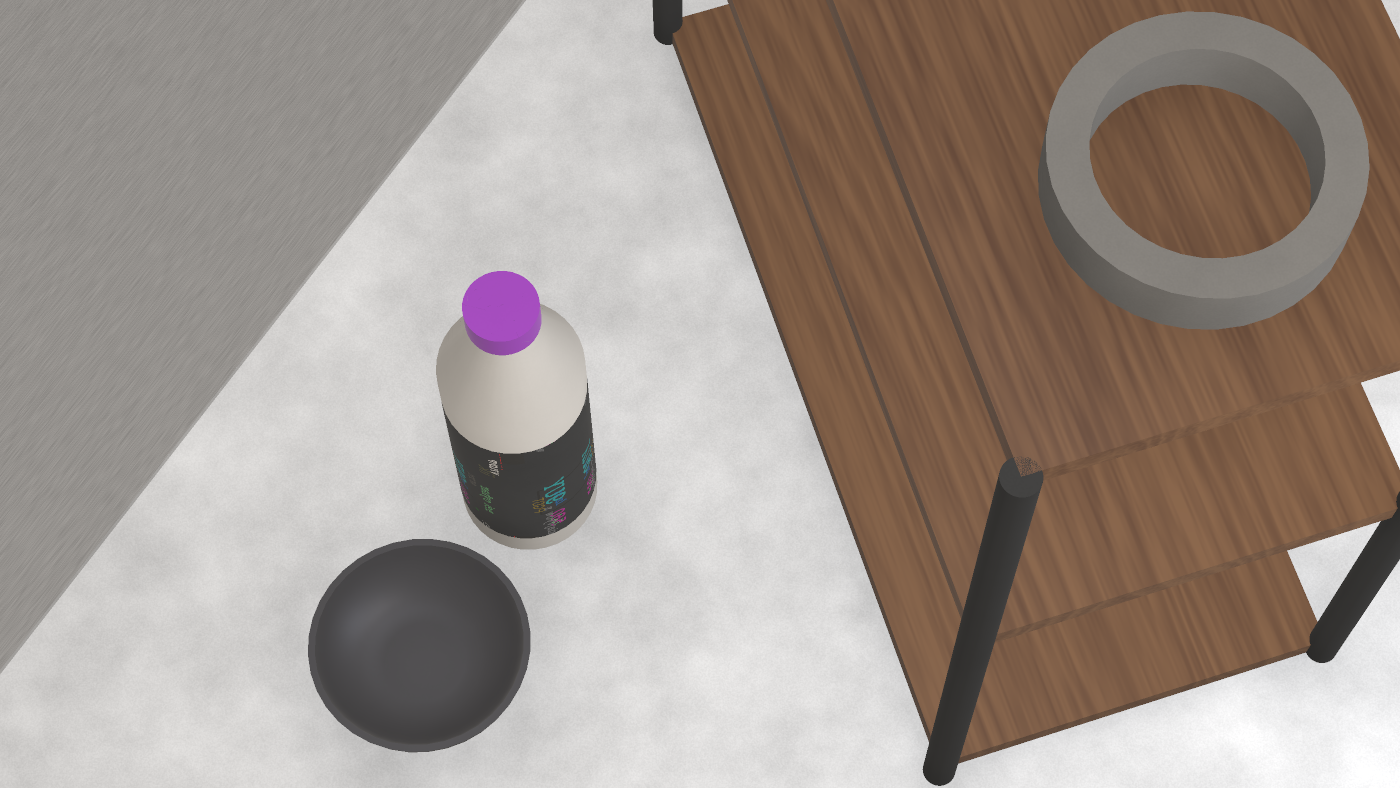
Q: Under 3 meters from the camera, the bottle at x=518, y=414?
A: yes
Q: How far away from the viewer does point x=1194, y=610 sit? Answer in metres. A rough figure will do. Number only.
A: 1.2
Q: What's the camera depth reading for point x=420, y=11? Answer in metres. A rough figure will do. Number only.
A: 2.1
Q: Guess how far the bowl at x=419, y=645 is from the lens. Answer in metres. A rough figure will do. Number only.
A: 1.2
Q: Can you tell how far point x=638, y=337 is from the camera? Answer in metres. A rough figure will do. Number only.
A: 1.3
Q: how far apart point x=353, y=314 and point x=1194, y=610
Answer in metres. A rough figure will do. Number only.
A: 0.4
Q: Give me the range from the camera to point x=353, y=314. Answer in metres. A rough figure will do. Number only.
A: 1.3
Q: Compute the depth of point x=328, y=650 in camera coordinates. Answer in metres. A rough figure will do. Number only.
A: 1.2
